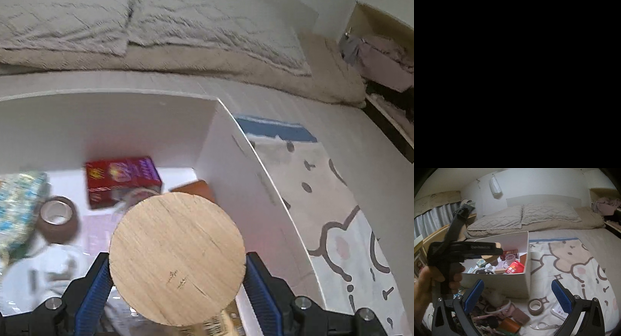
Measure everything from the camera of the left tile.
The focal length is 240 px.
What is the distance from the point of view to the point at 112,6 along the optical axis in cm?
51.6

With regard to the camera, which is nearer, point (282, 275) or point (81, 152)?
point (282, 275)

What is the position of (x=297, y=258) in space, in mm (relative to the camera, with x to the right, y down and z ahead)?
(67, 63, 151)

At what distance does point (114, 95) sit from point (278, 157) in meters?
0.290

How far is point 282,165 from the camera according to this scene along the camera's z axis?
1.311 feet

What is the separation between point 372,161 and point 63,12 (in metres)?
1.022

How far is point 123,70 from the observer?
1.817ft

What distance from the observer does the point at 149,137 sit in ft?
0.892

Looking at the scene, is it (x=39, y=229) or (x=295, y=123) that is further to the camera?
(x=295, y=123)

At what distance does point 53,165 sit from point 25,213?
0.083m

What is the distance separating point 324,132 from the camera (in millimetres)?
631

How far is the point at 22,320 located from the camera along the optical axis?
4.9 centimetres

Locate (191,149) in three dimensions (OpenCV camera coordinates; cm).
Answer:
(-2.0, -2.5, 30.6)

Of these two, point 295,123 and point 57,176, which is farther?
point 295,123

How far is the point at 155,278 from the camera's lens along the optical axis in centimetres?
9.2

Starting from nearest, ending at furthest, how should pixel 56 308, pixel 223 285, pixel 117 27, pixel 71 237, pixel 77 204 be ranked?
pixel 56 308 → pixel 223 285 → pixel 71 237 → pixel 77 204 → pixel 117 27

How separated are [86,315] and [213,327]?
0.459 feet

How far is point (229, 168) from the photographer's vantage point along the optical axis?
0.807 ft

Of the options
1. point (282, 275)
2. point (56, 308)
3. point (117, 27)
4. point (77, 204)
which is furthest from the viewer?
point (117, 27)

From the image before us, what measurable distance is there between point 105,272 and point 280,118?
591 millimetres

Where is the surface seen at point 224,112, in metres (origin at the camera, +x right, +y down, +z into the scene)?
(0.019, -0.061, 0.253)

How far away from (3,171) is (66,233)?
0.141 metres

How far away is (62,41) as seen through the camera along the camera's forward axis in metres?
0.457
